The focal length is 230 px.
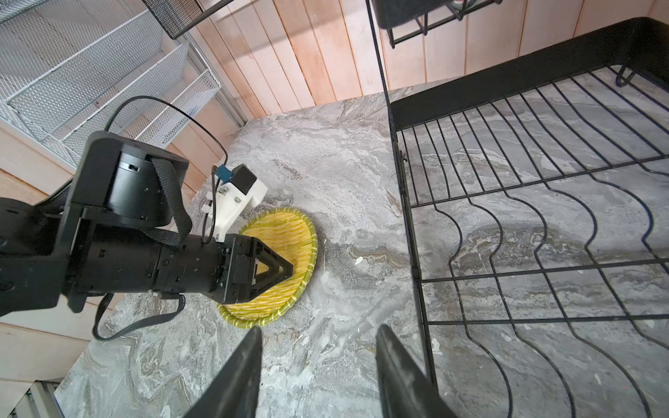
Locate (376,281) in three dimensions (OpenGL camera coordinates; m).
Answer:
(0.070, -0.086, -0.282)

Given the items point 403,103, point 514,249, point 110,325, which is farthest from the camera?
point 110,325

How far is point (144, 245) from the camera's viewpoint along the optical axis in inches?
8.06

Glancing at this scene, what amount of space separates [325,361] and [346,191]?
0.229 m

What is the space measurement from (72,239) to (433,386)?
0.234 m

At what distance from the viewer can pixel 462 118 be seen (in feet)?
1.210

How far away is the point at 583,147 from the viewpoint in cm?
26.6

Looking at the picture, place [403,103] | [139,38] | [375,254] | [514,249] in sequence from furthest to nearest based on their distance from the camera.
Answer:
[139,38], [403,103], [375,254], [514,249]

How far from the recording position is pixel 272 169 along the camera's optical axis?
524 millimetres

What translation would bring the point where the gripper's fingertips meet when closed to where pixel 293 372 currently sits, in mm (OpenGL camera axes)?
(-26, -127, -170)

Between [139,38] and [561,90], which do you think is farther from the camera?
[139,38]

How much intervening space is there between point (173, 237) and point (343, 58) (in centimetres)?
48.8

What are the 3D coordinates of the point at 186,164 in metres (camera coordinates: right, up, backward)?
(-0.118, 0.034, -0.209)

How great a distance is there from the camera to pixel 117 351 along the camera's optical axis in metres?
0.399

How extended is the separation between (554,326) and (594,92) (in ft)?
0.964

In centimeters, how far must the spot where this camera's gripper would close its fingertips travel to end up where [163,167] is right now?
17.6

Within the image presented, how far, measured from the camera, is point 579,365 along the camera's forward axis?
0.181m

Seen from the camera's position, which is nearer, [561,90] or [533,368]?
[533,368]

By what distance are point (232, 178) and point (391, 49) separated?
0.409 metres

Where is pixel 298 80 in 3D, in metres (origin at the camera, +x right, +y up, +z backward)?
(-0.052, 0.301, -0.604)

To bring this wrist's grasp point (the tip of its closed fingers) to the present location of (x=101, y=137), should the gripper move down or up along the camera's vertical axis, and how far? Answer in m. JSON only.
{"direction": "up", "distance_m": 0.097}

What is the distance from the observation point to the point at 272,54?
1.890ft

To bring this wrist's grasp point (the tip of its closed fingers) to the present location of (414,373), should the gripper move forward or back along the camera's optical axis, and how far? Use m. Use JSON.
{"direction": "back", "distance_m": 0.023}

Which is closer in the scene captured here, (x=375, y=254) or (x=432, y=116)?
(x=375, y=254)

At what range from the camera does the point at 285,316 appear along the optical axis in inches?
12.07

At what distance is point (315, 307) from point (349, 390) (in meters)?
0.089

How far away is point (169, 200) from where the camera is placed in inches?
7.87
